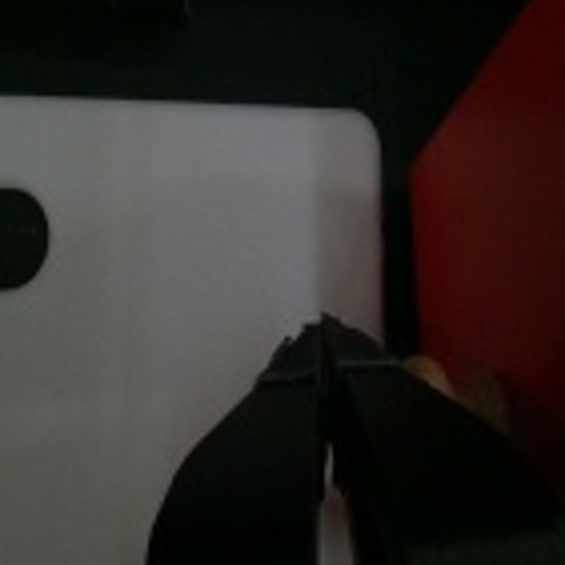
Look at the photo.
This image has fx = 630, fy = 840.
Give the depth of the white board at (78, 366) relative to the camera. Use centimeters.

about 18.5 centimeters

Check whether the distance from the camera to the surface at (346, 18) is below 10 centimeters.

no

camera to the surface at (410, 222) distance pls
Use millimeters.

about 203 millimeters

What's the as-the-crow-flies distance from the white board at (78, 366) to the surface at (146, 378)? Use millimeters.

about 20 millimeters

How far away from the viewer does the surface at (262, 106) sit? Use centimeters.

about 20.7 centimeters

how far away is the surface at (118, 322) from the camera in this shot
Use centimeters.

about 18.9 centimeters

